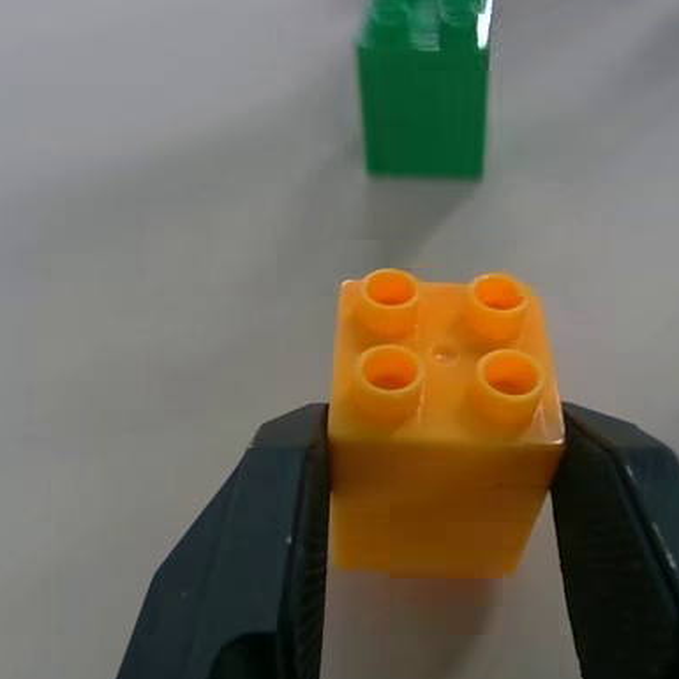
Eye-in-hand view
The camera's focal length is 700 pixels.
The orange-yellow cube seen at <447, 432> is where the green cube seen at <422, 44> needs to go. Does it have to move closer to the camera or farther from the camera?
Closer.
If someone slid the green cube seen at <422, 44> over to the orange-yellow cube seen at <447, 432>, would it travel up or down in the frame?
Down.
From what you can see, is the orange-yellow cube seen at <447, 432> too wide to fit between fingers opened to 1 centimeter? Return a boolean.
True
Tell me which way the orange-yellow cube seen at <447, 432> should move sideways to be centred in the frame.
Left.
